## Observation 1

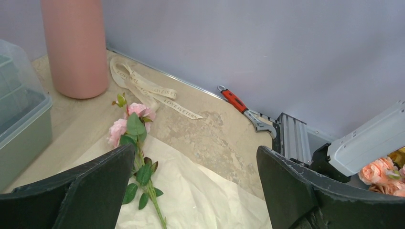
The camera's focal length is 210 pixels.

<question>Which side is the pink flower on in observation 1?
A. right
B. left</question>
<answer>B. left</answer>
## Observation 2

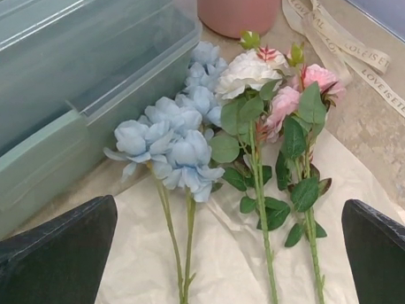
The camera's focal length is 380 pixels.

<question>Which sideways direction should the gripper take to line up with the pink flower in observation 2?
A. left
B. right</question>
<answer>B. right</answer>
